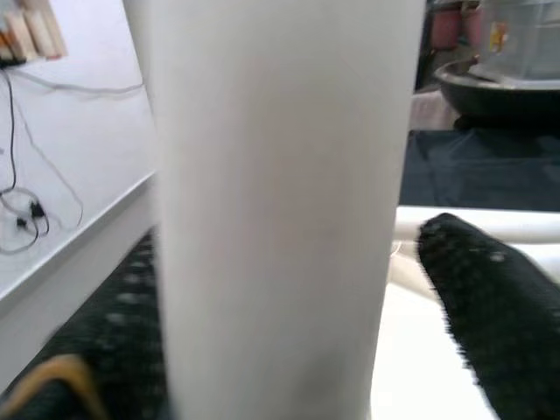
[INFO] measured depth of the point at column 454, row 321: 3 in
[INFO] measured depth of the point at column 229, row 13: 2 in
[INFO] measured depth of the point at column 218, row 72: 2 in
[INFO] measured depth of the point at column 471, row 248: 3 in
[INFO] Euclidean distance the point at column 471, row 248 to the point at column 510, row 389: 1 in
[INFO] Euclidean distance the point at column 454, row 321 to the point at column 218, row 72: 3 in
